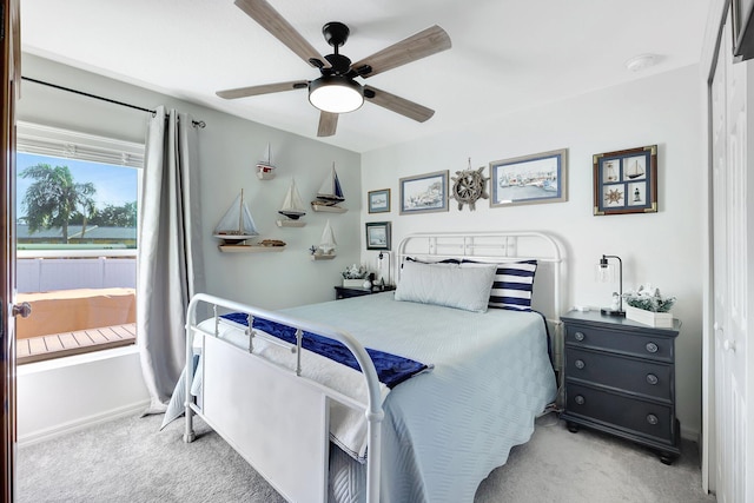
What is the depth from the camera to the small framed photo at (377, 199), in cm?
403.9
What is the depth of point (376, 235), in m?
4.027
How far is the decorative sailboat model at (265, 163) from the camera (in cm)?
319.9
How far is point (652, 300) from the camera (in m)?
2.111
